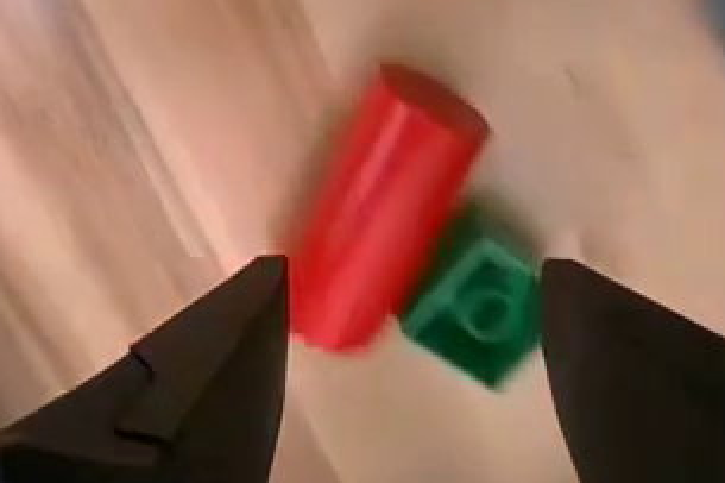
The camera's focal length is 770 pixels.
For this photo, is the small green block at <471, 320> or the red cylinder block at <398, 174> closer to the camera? The red cylinder block
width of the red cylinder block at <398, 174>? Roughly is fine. 3 centimetres
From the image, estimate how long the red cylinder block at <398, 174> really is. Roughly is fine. 6 centimetres
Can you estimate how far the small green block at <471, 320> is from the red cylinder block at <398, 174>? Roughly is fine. 5 centimetres
